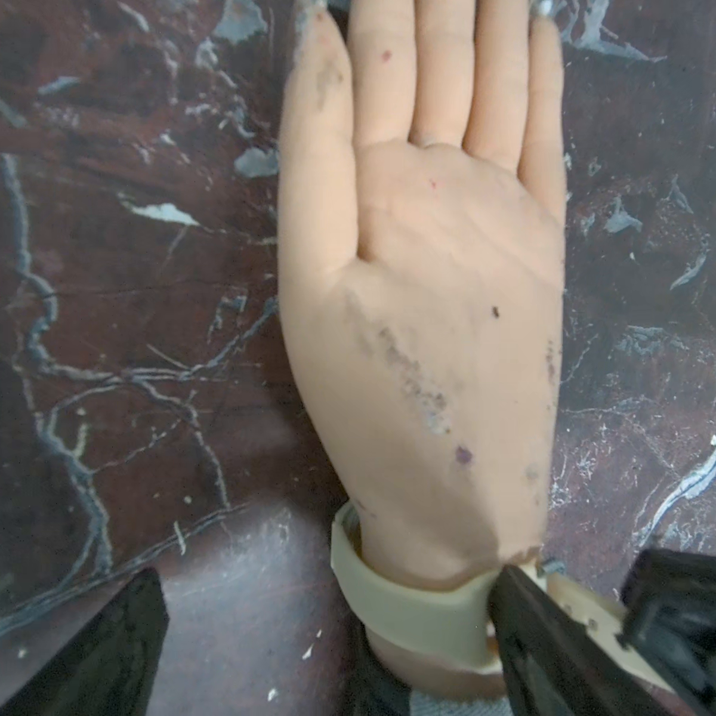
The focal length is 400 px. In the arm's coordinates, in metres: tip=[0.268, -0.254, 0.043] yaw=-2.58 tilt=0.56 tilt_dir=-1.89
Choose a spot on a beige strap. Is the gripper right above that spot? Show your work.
Beige strap: pixel (410, 613)
Where the gripper would land: (283, 524)
Gap right in the image ~ 0.018 m
Gap up in the image ~ -0.007 m
Image right, in the arm's axes = (cos(yaw), sin(yaw)) = (cos(-2.58), sin(-2.58)) = (-0.846, -0.533)
Image up, in the arm's axes = (-sin(yaw), cos(yaw)) = (0.533, -0.846)
Move = gap right * image right + gap up * image up = 0.018 * (-0.846, -0.533) + (-0.007) * (0.533, -0.846) = (-0.019, -0.004) m
Goal = tip + move = (0.268, -0.254) + (-0.019, -0.004) = (0.249, -0.258) m
Distance to move = sqrt((-0.019)**2 + (-0.004)**2) = 0.019 m
Lined up (within 0.02 m)? 0.019 < 0.02, so yes
